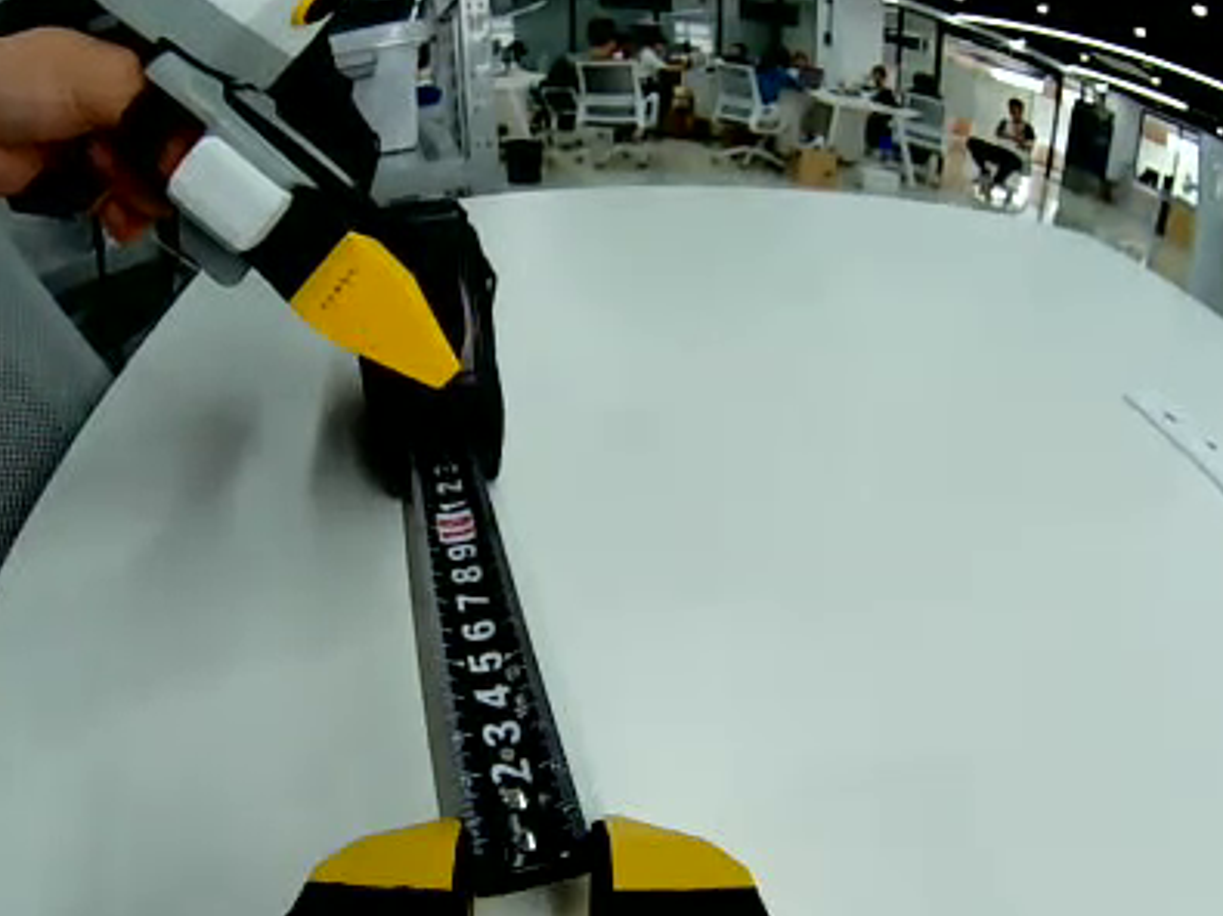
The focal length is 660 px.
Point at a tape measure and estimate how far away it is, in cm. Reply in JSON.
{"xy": [521, 821], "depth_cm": 11.1}
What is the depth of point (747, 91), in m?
4.06
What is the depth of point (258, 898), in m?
0.11
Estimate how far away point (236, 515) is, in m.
0.21
